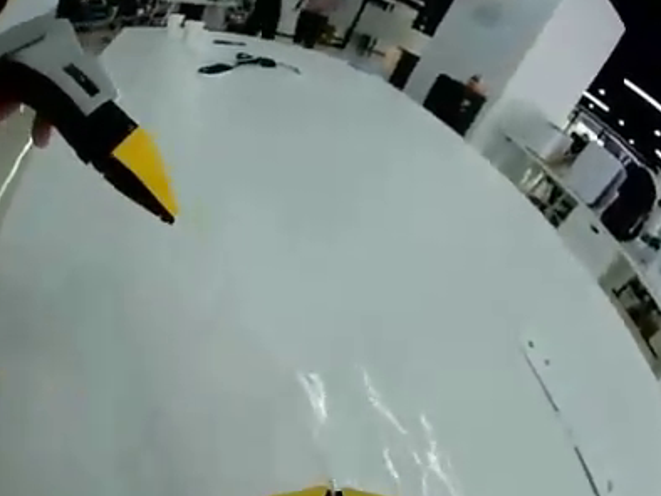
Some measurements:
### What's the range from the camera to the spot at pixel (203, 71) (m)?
approx. 0.73 m

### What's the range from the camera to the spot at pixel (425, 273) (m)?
approx. 0.43 m

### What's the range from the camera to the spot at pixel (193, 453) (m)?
approx. 0.18 m

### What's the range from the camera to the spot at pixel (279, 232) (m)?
approx. 0.38 m

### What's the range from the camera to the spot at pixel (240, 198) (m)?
approx. 0.40 m

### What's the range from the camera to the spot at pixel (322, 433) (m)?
approx. 0.23 m

